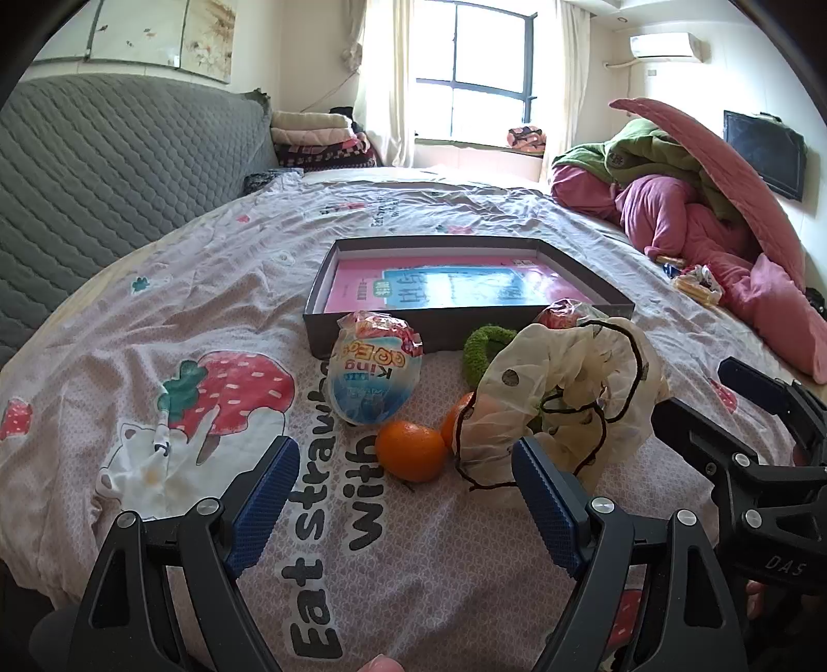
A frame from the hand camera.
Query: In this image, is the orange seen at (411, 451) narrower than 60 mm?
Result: Yes
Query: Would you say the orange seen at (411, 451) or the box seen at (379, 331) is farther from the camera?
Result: The box
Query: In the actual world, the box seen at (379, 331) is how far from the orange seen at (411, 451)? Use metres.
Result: About 0.070 m
